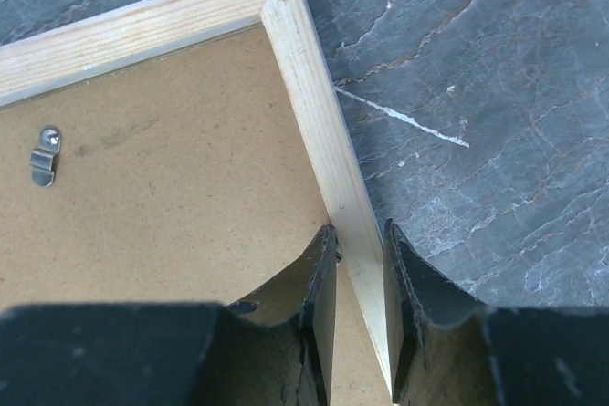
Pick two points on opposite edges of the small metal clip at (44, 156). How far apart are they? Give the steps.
Actual size: about 2.3 cm
Edges: (38, 184), (51, 126)
Size in pixels = sqrt((51 - 38)^2 + (184 - 126)^2) = 59 px
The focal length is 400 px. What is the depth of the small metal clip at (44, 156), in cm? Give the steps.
Distance from the camera = focal length * actual size / size in pixels = 400 * 2.3 / 59 = 15.6 cm
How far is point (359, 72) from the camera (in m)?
0.152
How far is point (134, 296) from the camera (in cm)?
16.3
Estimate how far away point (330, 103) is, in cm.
14.8
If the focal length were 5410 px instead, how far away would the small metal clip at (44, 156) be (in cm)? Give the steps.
Distance from the camera = focal length * actual size / size in pixels = 5410 * 2.3 / 59 = 210.9 cm
